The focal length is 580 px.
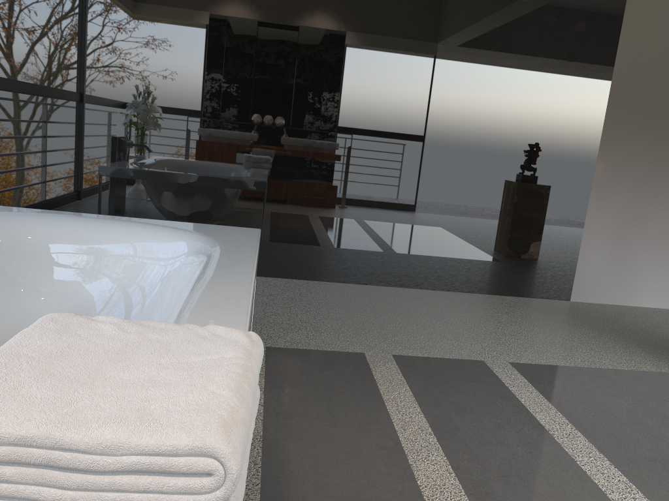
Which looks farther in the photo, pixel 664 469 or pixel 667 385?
pixel 667 385

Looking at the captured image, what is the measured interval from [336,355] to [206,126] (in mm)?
1721

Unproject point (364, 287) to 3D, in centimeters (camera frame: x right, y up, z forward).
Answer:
(19, -27, 370)

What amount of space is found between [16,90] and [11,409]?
3.34 m

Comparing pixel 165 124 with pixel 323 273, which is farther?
pixel 323 273

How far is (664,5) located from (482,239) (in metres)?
1.83

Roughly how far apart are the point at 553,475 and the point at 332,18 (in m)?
2.72

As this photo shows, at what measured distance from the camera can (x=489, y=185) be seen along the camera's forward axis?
371 centimetres

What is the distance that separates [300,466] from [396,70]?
2576mm

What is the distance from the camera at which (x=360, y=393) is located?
2.13m

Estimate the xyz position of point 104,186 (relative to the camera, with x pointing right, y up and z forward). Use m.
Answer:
(-1.38, 0.35, 3.47)

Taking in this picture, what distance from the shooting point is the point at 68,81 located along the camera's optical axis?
3338mm

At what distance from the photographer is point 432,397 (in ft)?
7.11

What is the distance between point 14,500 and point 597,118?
12.7 ft

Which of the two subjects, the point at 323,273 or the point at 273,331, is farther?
the point at 323,273

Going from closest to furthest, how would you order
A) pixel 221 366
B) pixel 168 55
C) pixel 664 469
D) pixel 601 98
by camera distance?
pixel 221 366 < pixel 664 469 < pixel 168 55 < pixel 601 98

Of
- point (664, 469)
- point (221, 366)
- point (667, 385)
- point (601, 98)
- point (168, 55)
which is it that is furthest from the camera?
point (601, 98)

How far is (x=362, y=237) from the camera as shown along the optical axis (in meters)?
3.69

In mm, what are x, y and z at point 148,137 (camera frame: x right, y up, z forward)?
(-1105, 639, 3443)

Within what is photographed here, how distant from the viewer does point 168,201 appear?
353 cm

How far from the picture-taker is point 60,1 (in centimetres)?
326

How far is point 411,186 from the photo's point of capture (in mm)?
3664

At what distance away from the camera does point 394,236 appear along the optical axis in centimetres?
372
